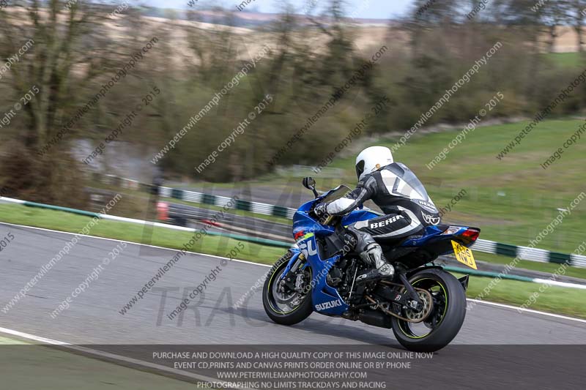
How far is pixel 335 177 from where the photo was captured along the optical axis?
2687 inches

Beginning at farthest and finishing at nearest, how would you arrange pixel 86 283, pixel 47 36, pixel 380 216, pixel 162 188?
pixel 162 188 → pixel 47 36 → pixel 86 283 → pixel 380 216

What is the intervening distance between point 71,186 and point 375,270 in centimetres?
3374

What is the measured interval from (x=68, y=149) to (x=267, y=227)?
11960 millimetres

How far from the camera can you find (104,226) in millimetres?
30047

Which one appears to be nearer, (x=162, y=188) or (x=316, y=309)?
(x=316, y=309)

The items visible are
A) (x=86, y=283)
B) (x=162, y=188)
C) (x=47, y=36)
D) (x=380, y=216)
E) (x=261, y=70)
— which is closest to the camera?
(x=380, y=216)

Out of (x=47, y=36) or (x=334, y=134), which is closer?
(x=47, y=36)

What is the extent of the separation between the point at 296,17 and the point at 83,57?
65.0 ft

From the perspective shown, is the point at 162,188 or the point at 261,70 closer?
the point at 162,188

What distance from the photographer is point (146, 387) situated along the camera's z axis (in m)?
9.45

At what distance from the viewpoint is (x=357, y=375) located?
11031 millimetres

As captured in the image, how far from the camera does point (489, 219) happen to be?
5728cm

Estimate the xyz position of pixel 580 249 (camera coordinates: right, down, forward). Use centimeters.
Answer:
(953, 182, 4887)

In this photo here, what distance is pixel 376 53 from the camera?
251ft

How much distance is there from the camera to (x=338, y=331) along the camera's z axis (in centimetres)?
1488

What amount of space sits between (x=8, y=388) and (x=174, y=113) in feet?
167

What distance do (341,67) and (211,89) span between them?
7462mm

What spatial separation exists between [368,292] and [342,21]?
5262cm

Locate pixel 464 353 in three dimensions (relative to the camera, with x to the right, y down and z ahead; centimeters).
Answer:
(155, 144, 1333)

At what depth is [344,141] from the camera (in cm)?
7331

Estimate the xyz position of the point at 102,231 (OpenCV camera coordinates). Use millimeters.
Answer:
(-3739, 720, 29000)

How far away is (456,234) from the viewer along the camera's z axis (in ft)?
41.1
